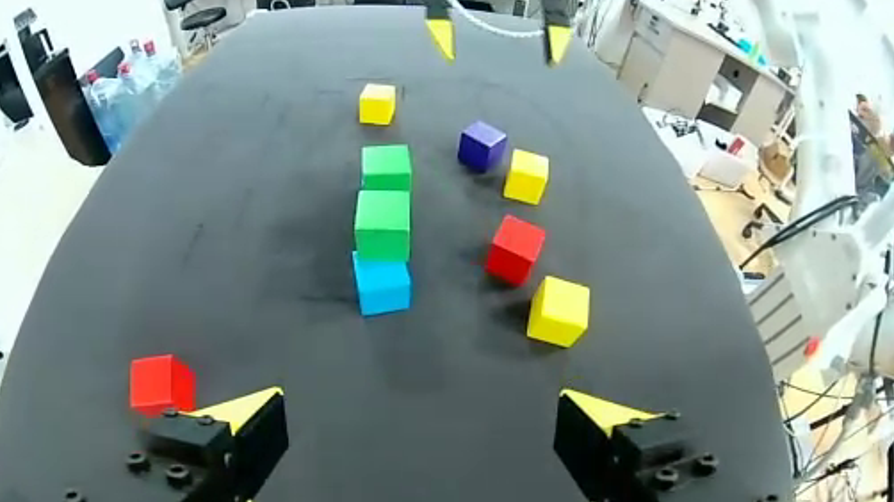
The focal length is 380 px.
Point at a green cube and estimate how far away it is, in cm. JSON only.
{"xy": [380, 210], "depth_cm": 20.8}
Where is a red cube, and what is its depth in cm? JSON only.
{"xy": [515, 250], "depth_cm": 23.5}
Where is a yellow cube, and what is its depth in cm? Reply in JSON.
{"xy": [558, 312], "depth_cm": 21.0}
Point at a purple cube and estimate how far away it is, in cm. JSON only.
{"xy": [483, 143], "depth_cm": 30.2}
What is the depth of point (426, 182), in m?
0.31
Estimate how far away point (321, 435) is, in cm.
18.6
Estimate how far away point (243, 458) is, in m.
0.07
